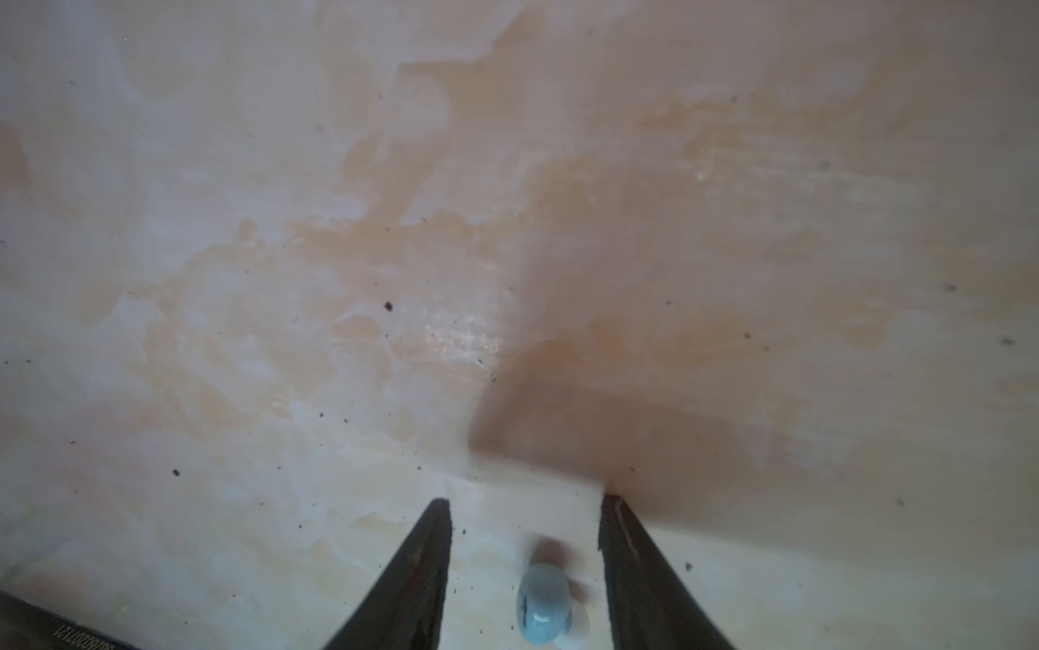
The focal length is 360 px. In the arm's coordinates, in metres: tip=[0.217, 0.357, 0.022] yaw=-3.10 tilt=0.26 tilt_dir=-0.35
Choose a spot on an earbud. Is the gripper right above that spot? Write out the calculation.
Earbud: at (544, 607)
Where the gripper would land: (532, 492)
Error right in the picture: about 0.007 m
Error up in the picture: about -0.026 m
Picture right, in the arm's axes = (cos(yaw), sin(yaw)) = (cos(-3.10), sin(-3.10)) = (-0.999, -0.042)
Picture up, in the arm's axes = (-sin(yaw), cos(yaw)) = (0.042, -0.999)
Move = error right * picture right + error up * picture up = 0.007 * (-0.999, -0.042) + (-0.026) * (0.042, -0.999) = (-0.008, 0.026) m
Target = tip + move = (0.217, 0.357) + (-0.008, 0.026) = (0.209, 0.383) m
Distance to move = sqrt((-0.008)^2 + 0.026^2) = 0.027 m
Lined up (within 0.02 m)? 0.027 >= 0.02, so no
